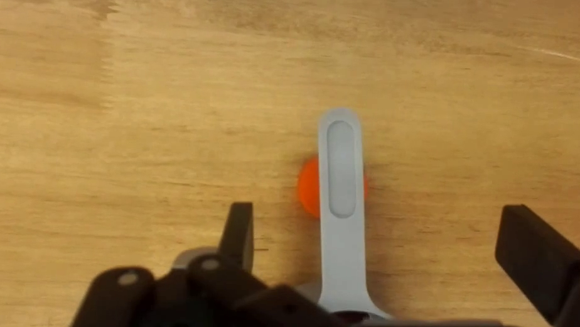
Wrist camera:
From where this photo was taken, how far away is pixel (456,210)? 10.4 inches
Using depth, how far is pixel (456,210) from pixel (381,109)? 2.9 inches
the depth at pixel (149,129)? 9.5 inches
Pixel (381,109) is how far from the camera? 10.0 inches
